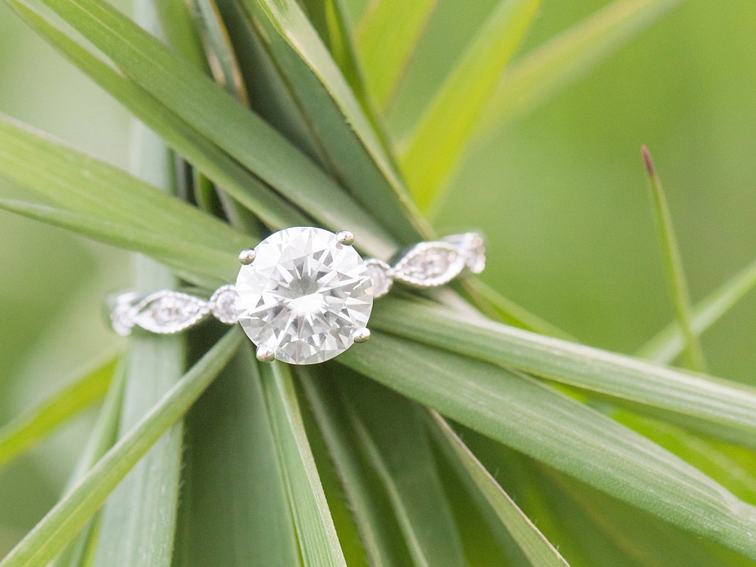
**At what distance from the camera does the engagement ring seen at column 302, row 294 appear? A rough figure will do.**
Its depth is about 2 inches.

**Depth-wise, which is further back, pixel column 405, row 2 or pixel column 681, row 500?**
Pixel column 405, row 2 is the farther one.

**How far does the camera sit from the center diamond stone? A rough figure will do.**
About 2 inches from the camera.

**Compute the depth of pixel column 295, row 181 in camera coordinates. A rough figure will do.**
It's roughly 2 inches from the lens.

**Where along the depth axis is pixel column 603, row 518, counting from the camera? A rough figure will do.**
Pixel column 603, row 518 sits about 3 inches away.

